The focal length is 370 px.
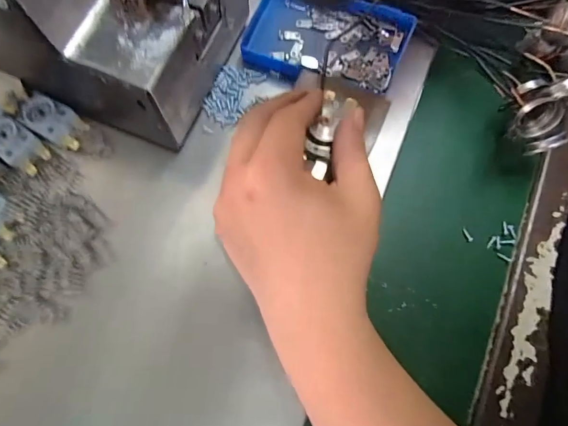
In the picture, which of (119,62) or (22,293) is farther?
(22,293)

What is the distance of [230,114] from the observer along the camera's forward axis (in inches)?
10.81

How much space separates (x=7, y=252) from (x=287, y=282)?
19.5 centimetres

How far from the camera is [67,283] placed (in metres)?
0.229

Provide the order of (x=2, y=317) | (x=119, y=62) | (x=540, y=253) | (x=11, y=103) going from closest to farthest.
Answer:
(x=119, y=62)
(x=2, y=317)
(x=11, y=103)
(x=540, y=253)

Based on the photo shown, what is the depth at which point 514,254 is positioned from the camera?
28.1 centimetres

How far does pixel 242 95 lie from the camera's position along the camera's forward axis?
0.280 m

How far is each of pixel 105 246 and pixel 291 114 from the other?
6.05 inches

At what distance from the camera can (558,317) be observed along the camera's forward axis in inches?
14.96

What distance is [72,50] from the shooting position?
0.194 meters

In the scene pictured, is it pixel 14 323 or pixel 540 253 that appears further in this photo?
pixel 540 253

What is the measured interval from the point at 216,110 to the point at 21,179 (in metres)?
0.151

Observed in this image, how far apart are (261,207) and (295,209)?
17 mm

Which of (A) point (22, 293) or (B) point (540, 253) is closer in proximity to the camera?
(A) point (22, 293)

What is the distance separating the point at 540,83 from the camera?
0.268 metres

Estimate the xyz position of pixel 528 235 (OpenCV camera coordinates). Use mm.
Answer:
(172, 16, 283)

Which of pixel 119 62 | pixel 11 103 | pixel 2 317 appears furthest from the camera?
pixel 11 103

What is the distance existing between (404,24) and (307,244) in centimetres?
19.7

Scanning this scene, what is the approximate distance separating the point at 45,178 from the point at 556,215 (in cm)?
37.2

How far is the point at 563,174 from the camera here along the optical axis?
0.297 meters

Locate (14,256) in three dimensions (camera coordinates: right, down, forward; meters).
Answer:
(-0.184, 0.030, 0.238)

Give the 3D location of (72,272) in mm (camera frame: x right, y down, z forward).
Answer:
(-138, 39, 230)

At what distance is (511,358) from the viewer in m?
0.262
